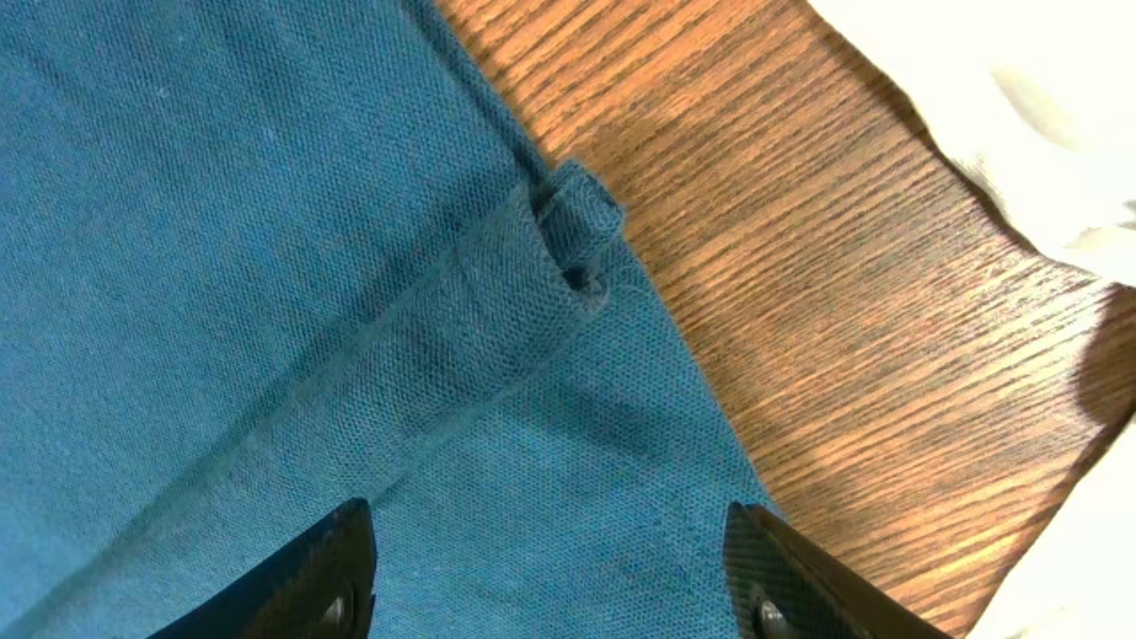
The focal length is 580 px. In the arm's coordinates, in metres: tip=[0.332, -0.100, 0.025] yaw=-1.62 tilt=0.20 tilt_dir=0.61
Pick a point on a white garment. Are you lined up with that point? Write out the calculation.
White garment: pixel (1012, 70)
Spot straight below the gripper: (580, 440)
Error right in the picture ~ 0.070 m
Error up in the picture ~ 0.074 m
Picture right, in the arm's axes = (cos(yaw), sin(yaw)) = (cos(-1.62), sin(-1.62)) = (-0.049, -0.999)
Picture up, in the arm's axes = (-sin(yaw), cos(yaw)) = (0.999, -0.049)
Move = error right * picture right + error up * picture up = 0.070 * (-0.049, -0.999) + 0.074 * (0.999, -0.049) = (0.070, -0.074) m
Goal = tip + move = (0.332, -0.100) + (0.070, -0.074) = (0.402, -0.174) m
Distance to move = sqrt(0.070**2 + (-0.074)**2) = 0.102 m
Lined up (within 0.02 m)? 0.102 >= 0.02, so no
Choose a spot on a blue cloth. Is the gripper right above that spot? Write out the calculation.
Blue cloth: pixel (332, 313)
Spot straight below the gripper: (580, 440)
Error right in the picture ~ -0.056 m
Error up in the picture ~ 0.025 m
Picture right, in the arm's axes = (cos(yaw), sin(yaw)) = (cos(-1.62), sin(-1.62)) = (-0.049, -0.999)
Picture up, in the arm's axes = (-sin(yaw), cos(yaw)) = (0.999, -0.049)
Move = error right * picture right + error up * picture up = -0.056 * (-0.049, -0.999) + 0.025 * (0.999, -0.049) = (0.028, 0.055) m
Goal = tip + move = (0.332, -0.100) + (0.028, 0.055) = (0.360, -0.045) m
Distance to move = sqrt(0.028**2 + 0.055**2) = 0.062 m
Lined up (within 0.02 m)? 0.062 >= 0.02, so no
